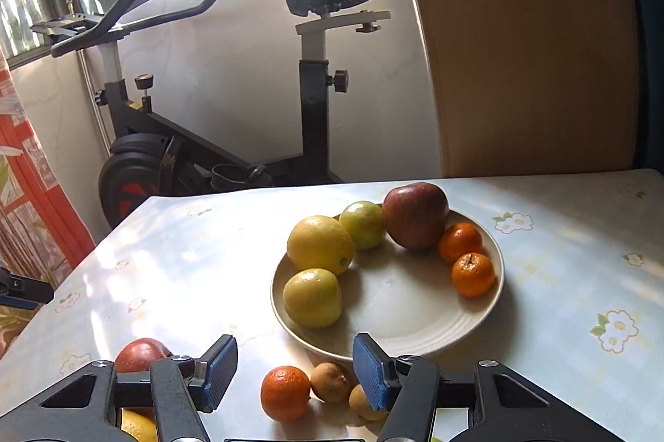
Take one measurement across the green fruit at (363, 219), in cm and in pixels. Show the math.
Physical span ≈ 4.6 cm
Edges: (353, 203), (378, 244)
Apparent span = sqrt((378 - 353)^2 + (244 - 203)^2) = 48 px
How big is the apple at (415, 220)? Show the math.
Physical span ≈ 6.1 cm
Edges: (415, 182), (415, 249)
Apparent span = 249 - 182 = 67 px
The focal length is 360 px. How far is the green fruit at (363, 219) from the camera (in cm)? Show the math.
Depth = focal length * physical span / apparent span = 360 * 4.6 / 48 = 34.5 cm
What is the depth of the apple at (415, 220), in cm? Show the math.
Depth = focal length * physical span / apparent span = 360 * 6.1 / 67 = 32.8 cm
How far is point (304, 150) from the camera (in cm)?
85.3
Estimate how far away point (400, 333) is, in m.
0.267
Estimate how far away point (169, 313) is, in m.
0.365
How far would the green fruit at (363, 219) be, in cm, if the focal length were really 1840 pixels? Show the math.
Depth = focal length * physical span / apparent span = 1840 * 4.6 / 48 = 176.3 cm
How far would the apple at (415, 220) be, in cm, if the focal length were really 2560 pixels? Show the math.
Depth = focal length * physical span / apparent span = 2560 * 6.1 / 67 = 233.1 cm
